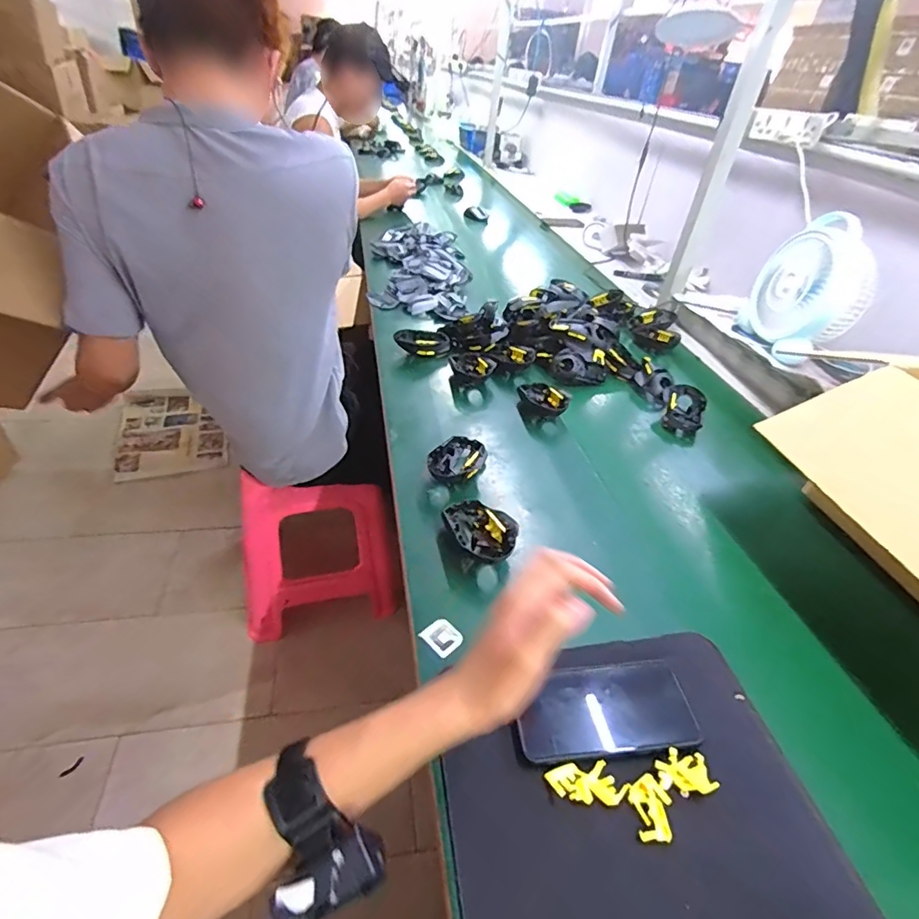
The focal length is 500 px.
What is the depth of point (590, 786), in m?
0.408
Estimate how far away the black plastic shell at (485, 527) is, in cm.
61.9
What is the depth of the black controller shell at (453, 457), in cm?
73.4
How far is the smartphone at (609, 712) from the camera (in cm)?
46.1
